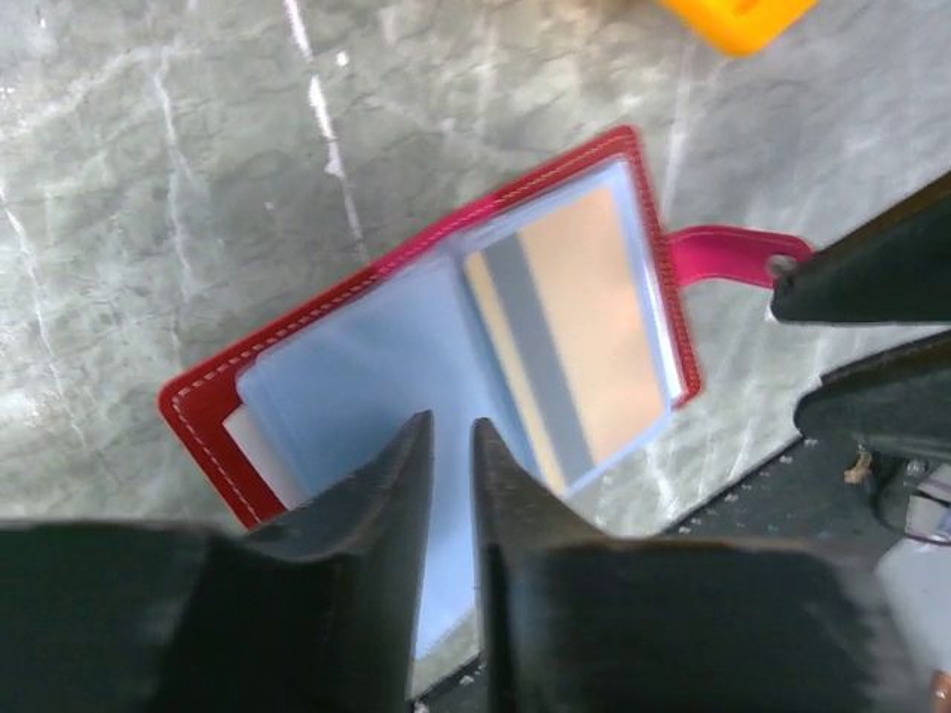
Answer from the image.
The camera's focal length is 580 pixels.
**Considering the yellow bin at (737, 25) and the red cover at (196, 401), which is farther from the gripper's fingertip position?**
the yellow bin

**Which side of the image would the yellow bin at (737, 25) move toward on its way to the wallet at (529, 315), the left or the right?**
left

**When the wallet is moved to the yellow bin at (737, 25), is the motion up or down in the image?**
up

